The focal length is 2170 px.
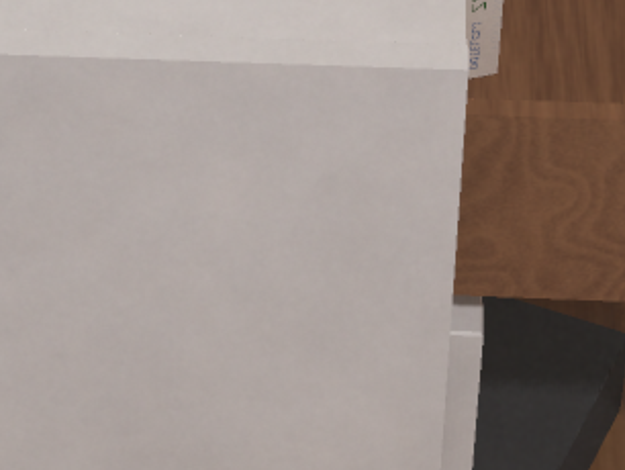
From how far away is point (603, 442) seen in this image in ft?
3.000

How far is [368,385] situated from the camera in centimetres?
68.4

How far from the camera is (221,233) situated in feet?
2.121

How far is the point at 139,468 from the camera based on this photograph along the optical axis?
71.3cm

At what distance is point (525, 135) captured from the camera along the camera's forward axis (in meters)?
0.644

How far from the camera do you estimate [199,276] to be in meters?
0.658

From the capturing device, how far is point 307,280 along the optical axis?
2.155 feet

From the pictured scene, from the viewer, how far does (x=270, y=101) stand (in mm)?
614
